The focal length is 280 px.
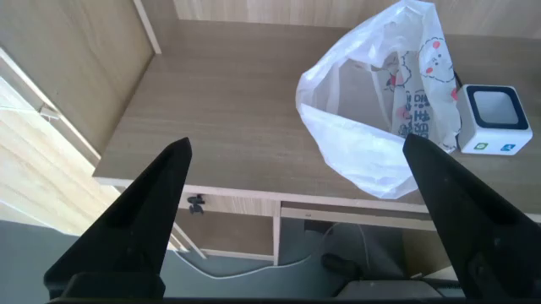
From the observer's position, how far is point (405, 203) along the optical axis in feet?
1.417

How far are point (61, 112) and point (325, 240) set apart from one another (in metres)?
0.946

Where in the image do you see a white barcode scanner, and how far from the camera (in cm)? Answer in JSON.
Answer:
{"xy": [494, 118], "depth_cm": 45.5}

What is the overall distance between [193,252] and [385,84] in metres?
0.899

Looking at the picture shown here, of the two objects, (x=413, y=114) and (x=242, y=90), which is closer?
(x=413, y=114)

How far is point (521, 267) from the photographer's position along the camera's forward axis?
0.070 meters

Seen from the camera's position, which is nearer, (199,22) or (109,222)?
(109,222)

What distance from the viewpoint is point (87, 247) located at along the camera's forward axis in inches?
2.89

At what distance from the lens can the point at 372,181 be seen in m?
0.409

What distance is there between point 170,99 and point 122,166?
0.164 m

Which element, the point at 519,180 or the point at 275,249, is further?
the point at 275,249

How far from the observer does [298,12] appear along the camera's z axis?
2.177ft

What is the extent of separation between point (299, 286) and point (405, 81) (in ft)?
2.619

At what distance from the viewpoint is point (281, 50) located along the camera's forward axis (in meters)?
0.644

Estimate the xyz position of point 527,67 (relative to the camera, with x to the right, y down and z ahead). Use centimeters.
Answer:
(57.8, -20.4, 61.4)

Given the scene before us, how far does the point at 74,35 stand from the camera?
427mm

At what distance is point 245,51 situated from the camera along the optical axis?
64.2 cm

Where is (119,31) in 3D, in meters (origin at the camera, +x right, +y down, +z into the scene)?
(-0.273, -0.237, 0.520)
